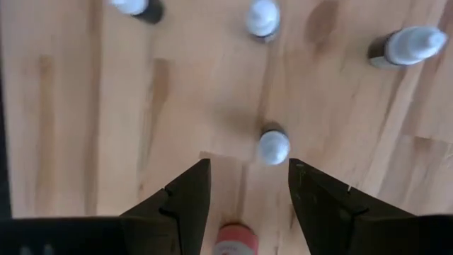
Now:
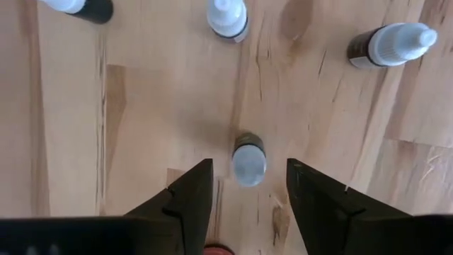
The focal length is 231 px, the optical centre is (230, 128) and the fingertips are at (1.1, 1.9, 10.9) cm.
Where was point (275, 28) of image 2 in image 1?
[302, 30]
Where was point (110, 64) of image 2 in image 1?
[157, 58]
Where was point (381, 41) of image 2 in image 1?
[396, 43]
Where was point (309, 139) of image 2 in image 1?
[329, 131]
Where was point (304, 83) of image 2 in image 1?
[326, 80]
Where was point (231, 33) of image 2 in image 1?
[263, 33]
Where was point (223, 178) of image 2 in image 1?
[248, 162]
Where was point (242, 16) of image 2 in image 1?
[274, 20]
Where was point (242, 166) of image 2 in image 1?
[266, 151]
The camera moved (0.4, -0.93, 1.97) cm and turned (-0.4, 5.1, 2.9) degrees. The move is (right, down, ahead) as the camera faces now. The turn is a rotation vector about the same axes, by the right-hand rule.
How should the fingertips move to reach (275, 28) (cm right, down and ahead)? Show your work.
Match in image 1: (302, 30)
Lens distortion: small
Without the rotation = (302, 30) rotated by (0.4, -5.1, -2.9) degrees = (275, 27)
Disparity in y = 27 - 28 = -1 px, too small to triangulate
Depth ≈ 13.0 cm
Right of the camera = (x - centre x) · depth / focal length = (275 - 230) · 13.0 / 231 = 2.5 cm
Down from the camera = (y - centre y) · depth / focal length = (28 - 128) · 13.0 / 231 = -5.6 cm
Offset = (right, down, depth) - fingertips = (2.5, -5.6, 13.0) - (1.1, 1.9, 10.9) = (1.4, -7.5, 2.1) cm
Would the fingertips close on that exact spot? no
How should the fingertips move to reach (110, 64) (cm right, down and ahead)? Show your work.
Match in image 1: (157, 58)
Lens distortion: small
Without the rotation = (157, 58) rotated by (0.4, -5.1, -2.9) degrees = (130, 58)
Disparity in x = 130 - 110 = 20 px
Pixels from centre = 130 - 230 = -100 px
Depth = (focal length · move right - pixels from centre · move ahead) / disparity = (231 · 0.4 - (-100) · 1.97) / 20 = (92.4 - (-197)) / 20 = 289.4 / 20 = 14.5 cm
Right of the camera = (x - centre x) · depth / focal length = (110 - 230) · 14.5 / 231 = -7.5 cm
Down from the camera = (y - centre y) · depth / focal length = (64 - 128) · 14.5 / 231 = -4.0 cm
Offset = (right, down, depth) - fingertips = (-7.5, -4.0, 14.5) - (1.1, 1.9, 10.9) = (-8.6, -5.9, 3.6) cm
Would the fingertips close on that exact spot? no
